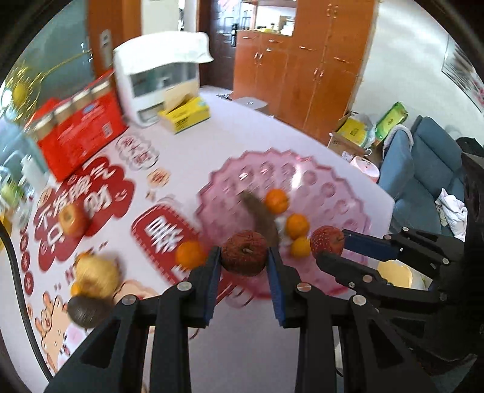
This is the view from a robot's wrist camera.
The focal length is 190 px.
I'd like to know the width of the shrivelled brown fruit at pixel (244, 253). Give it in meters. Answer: 0.027
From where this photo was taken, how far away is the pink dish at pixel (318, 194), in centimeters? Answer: 33.0
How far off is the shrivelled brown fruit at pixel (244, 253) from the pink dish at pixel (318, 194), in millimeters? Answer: 272
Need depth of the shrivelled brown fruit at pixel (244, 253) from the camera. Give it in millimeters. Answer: 104
